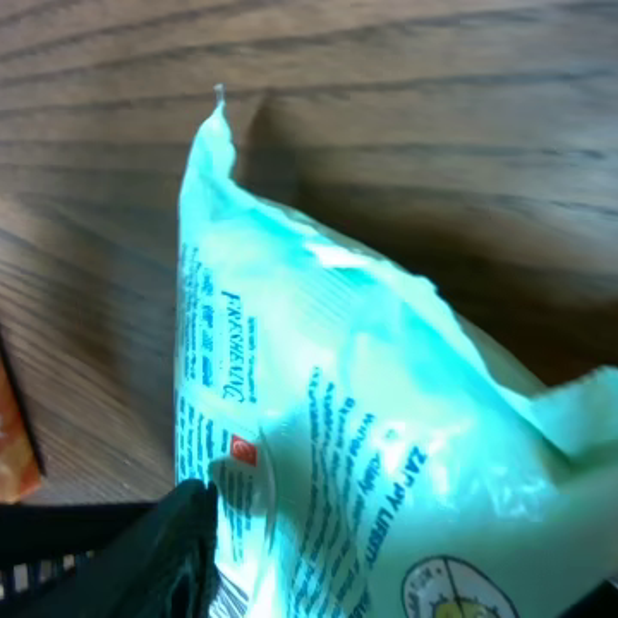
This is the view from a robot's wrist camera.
Question: Compute the x-y correction (gripper frame, no approach) needed to point the gripper at the packet at (447, 490). I need it in m.
Answer: 0.013 m right and 0.023 m up, then it's aligned.

